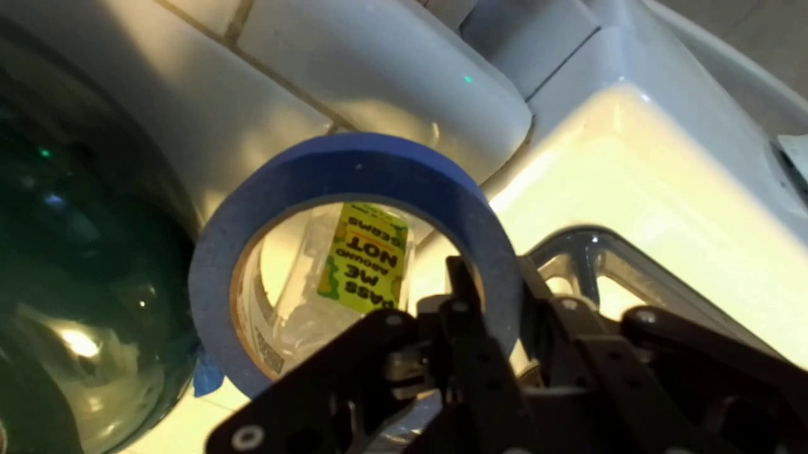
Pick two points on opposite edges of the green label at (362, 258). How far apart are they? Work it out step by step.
True span ≈ 2.9 cm
Opposite edges: (329, 248), (404, 271)
Span in the image = √((404 − 329)² + (271 − 248)²) = 78 px
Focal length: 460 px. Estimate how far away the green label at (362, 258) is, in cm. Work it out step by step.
Depth = focal length × true span ÷ span in the image = 460 × 2.9 ÷ 78 = 17.1 cm
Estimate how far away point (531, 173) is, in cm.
17.7
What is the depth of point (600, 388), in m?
0.089
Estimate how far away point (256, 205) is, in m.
0.128
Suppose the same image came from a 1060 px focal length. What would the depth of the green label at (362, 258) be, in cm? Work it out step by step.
Depth = focal length × true span ÷ span in the image = 1060 × 2.9 ÷ 78 = 39.4 cm
